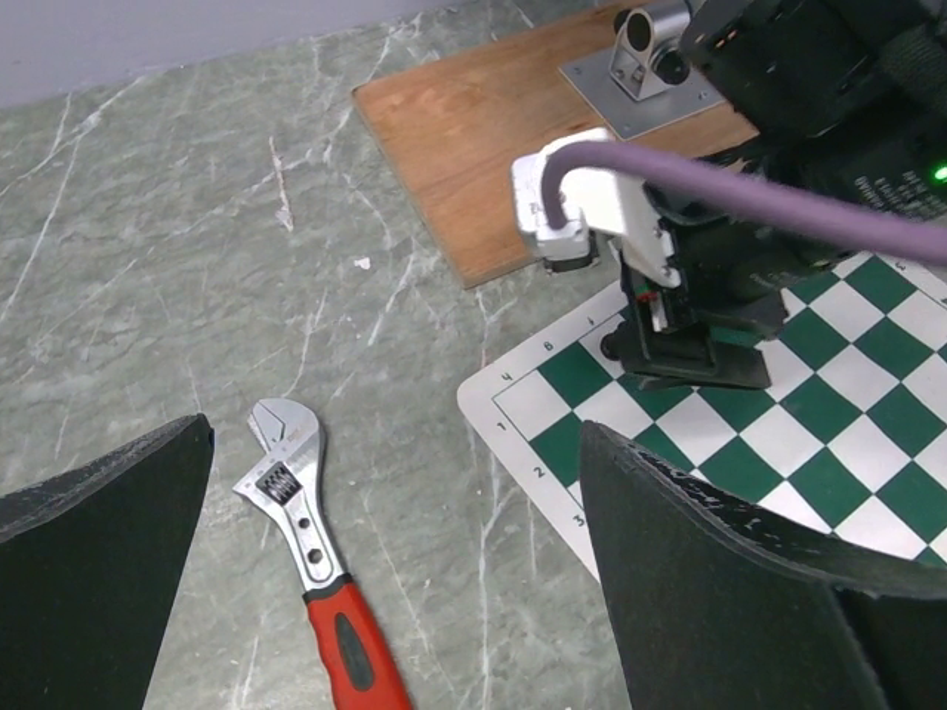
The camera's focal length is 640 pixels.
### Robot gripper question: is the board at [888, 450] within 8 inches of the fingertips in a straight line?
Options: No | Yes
No

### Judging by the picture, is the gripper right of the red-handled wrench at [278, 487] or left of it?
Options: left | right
right

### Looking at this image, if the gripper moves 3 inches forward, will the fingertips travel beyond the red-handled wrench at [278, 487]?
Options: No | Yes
No

